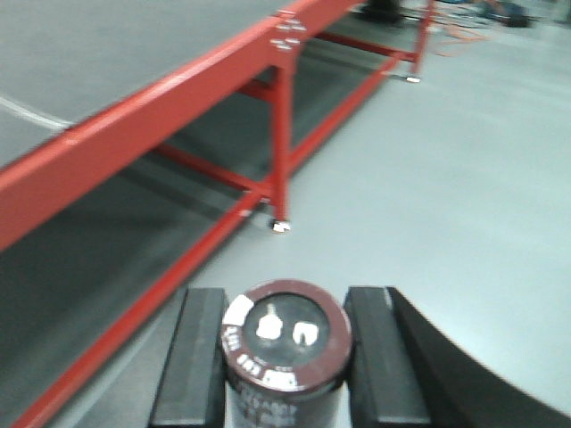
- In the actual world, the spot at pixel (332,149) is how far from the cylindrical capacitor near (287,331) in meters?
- about 1.86 m
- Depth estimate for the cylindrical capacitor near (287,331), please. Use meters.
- about 0.11 m
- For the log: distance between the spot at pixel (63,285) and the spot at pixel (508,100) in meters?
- about 2.15 m
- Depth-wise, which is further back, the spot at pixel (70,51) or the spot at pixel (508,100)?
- the spot at pixel (508,100)
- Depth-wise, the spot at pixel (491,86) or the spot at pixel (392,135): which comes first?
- the spot at pixel (392,135)
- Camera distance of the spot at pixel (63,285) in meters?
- about 1.42 m
